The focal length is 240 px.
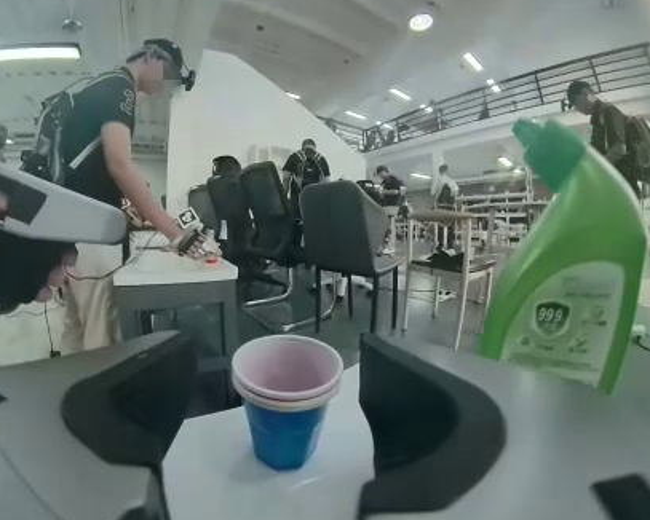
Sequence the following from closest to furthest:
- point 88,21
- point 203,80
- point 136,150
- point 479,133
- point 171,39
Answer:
point 88,21, point 171,39, point 203,80, point 136,150, point 479,133

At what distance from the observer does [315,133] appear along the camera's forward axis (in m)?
4.375

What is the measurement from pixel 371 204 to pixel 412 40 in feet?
23.494

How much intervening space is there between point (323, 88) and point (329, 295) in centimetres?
804.2

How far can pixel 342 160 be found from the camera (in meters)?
4.971

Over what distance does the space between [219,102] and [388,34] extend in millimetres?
5867

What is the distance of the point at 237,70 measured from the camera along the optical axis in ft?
10.108

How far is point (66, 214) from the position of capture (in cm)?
7.8

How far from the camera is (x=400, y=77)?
5.555 metres

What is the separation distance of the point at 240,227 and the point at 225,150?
6.770 ft

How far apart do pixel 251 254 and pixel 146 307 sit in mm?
978

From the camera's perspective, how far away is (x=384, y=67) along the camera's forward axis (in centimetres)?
569.8

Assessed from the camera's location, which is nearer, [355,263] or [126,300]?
[126,300]

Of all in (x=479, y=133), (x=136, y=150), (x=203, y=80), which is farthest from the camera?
(x=479, y=133)

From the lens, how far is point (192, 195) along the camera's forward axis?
237.5cm

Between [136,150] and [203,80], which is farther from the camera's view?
[136,150]

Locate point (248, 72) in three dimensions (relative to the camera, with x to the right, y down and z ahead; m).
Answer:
(-1.245, -3.271, 3.233)

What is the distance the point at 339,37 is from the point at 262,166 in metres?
7.096

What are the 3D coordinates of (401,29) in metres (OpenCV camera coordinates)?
(2.480, -6.144, 4.776)

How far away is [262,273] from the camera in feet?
7.087

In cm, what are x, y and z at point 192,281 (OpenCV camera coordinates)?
(-42.4, 8.3, 70.9)

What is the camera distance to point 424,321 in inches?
62.41

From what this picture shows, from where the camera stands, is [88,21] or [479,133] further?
[479,133]
